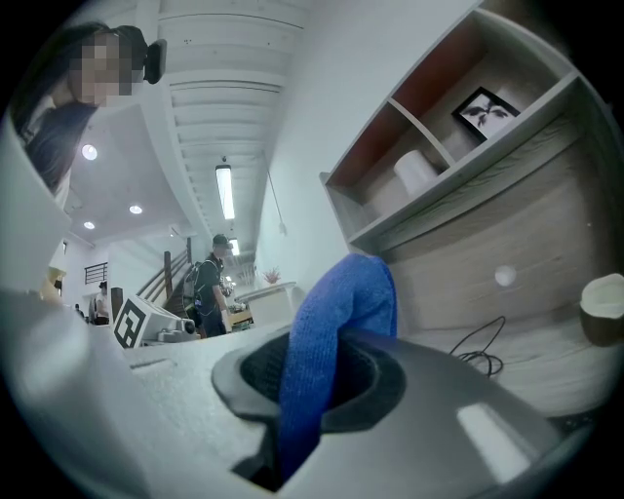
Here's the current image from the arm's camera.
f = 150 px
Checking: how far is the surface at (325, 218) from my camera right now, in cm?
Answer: 78.3 cm
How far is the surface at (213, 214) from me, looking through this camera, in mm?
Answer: 2482 mm
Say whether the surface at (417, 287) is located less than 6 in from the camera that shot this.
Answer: no
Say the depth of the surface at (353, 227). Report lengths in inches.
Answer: 17.3 in
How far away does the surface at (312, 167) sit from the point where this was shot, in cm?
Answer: 78.9 cm
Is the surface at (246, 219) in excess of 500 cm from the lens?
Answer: no
